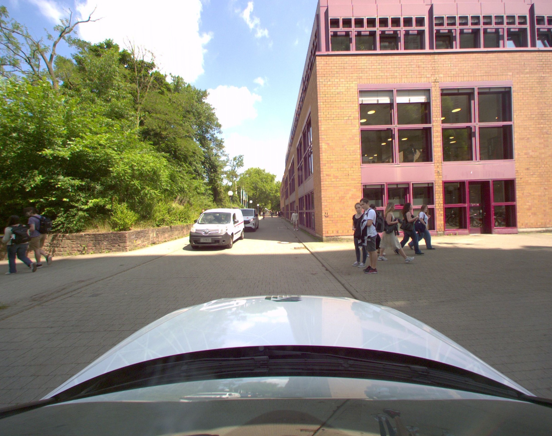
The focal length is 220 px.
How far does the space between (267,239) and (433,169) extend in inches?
369

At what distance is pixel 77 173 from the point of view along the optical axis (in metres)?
10.7

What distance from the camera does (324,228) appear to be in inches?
423

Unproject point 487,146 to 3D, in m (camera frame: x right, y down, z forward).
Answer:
(12.31, -4.12, 12.39)

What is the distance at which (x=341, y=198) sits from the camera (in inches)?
423

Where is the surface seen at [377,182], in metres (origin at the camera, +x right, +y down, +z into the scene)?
(5.02, -1.76, 10.73)

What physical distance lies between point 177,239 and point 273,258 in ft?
27.8

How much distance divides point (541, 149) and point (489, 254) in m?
9.53

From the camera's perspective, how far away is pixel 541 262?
5372 mm

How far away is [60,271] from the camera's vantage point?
20.6 feet

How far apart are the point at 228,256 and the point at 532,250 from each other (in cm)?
983

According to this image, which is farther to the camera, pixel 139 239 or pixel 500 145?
pixel 500 145

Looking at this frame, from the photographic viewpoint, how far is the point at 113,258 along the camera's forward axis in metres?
7.99

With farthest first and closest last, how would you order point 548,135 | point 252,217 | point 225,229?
point 252,217 > point 548,135 > point 225,229

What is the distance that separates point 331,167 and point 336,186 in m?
0.98

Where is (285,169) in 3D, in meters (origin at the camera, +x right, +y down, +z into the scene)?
(1.70, -8.57, 38.55)

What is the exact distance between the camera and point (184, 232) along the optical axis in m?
14.8

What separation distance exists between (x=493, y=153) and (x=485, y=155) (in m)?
1.45

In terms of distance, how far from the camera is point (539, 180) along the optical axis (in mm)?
10824

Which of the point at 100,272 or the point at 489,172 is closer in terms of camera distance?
the point at 100,272

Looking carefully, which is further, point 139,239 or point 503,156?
point 503,156

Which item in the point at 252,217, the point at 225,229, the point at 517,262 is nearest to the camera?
the point at 517,262

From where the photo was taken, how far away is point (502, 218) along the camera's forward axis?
11495 millimetres
